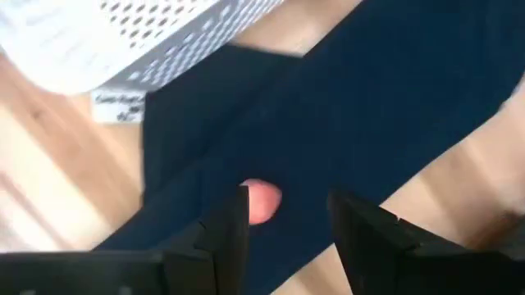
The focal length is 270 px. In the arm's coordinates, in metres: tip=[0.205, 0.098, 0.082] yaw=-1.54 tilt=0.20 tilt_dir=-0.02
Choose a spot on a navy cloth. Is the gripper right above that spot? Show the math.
Navy cloth: at (338, 119)
Where the gripper would land: (276, 155)
Error right in the image ≈ 0.047 m
Error up in the image ≈ 0.028 m
Image right, in the arm's axes = (cos(yaw), sin(yaw)) = (cos(-1.54), sin(-1.54)) = (0.031, -1.000)
Image up, in the arm's axes = (-sin(yaw), cos(yaw)) = (1.000, 0.031)
Move = error right × image right + error up × image up = 0.047 × (0.031, -1.000) + 0.028 × (1.000, 0.031) = (0.029, -0.046) m
Goal = tip + move = (0.205, 0.098) + (0.029, -0.046) = (0.234, 0.052) m
Distance to move = √(0.029² + (-0.046)²) = 0.054 m
Lined up (within 0.02 m)? 0.054 ≥ 0.02, so no
